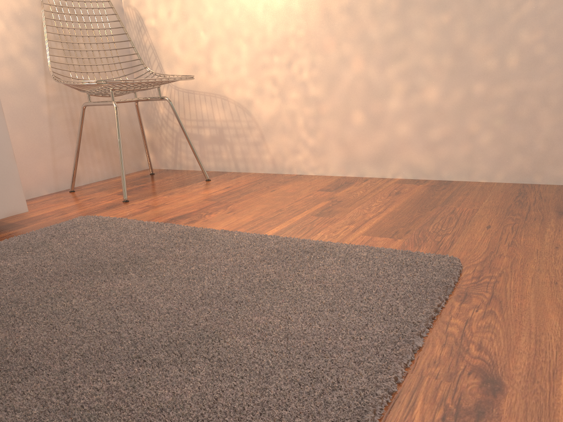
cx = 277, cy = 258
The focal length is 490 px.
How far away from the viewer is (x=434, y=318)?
88cm

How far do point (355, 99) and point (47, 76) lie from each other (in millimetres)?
1372

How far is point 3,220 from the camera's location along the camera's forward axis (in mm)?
1813

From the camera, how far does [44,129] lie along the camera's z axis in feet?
7.18

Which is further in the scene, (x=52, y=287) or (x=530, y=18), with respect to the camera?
(x=530, y=18)

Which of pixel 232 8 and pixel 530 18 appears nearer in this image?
pixel 530 18

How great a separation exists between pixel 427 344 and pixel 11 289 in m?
0.90

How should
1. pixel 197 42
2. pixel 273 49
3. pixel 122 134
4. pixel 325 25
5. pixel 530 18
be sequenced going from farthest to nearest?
pixel 122 134 → pixel 197 42 → pixel 273 49 → pixel 325 25 → pixel 530 18

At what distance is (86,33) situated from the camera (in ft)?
7.60

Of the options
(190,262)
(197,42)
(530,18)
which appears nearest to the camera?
(190,262)

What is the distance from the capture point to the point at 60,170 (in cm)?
228

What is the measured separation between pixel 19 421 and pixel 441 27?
5.96ft

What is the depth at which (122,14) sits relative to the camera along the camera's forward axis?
2480 millimetres

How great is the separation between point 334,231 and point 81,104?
5.20ft

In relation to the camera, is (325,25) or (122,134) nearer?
(325,25)

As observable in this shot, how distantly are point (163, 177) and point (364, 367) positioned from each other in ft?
6.42

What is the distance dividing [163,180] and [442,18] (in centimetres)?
140

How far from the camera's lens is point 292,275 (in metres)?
1.07

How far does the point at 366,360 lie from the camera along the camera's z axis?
0.73m

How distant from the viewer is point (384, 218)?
150 centimetres

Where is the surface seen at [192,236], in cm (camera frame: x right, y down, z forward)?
(-25, -6, 139)

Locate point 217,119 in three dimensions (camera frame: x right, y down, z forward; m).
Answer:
(-0.30, -0.69, 2.41)

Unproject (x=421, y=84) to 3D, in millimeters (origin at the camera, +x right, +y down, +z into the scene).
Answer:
(557, -672, 1877)
